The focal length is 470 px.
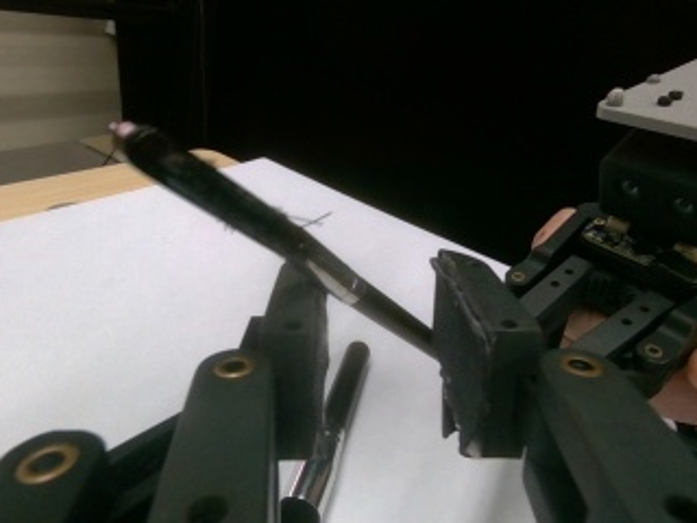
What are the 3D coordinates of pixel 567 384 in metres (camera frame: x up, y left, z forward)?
(-0.017, -0.031, 0.067)

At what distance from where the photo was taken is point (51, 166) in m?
1.744

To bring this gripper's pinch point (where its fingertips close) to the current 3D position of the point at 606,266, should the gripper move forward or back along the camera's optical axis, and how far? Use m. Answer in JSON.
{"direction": "forward", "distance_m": 0.076}

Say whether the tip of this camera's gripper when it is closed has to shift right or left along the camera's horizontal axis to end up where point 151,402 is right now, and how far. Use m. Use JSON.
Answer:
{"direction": "left", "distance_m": 0.114}

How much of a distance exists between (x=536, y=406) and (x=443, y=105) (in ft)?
3.109

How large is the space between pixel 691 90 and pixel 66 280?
35.8cm

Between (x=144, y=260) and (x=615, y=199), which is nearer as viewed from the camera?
(x=615, y=199)

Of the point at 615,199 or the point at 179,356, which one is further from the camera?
the point at 179,356

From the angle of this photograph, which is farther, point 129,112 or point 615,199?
point 129,112

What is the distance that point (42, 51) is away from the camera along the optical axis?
1.338 metres

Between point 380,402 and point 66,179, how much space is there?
0.404 m

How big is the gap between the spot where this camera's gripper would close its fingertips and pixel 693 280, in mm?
125

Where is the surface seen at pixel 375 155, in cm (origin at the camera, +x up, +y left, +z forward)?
(24.1, -6.1, 108.3)

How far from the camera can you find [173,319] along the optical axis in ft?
1.032

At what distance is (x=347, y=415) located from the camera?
0.264 m

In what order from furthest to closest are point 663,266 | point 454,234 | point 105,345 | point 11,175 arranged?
1. point 11,175
2. point 454,234
3. point 105,345
4. point 663,266

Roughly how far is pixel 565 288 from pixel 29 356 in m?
0.277

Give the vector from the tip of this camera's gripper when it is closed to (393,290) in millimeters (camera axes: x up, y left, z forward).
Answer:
(-18, -31, 296)

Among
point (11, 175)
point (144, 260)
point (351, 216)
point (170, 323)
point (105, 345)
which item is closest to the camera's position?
point (105, 345)

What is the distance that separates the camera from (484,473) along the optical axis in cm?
26.8

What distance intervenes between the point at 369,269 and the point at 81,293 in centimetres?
23.2

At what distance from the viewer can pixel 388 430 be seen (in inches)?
10.92

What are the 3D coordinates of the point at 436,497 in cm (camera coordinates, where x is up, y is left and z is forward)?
(-12.3, -4.6, 24.7)

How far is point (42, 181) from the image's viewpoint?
46.9 cm

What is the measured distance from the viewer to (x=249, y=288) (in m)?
0.363

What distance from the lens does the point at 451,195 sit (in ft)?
3.251

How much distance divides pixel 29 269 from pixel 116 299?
68 millimetres
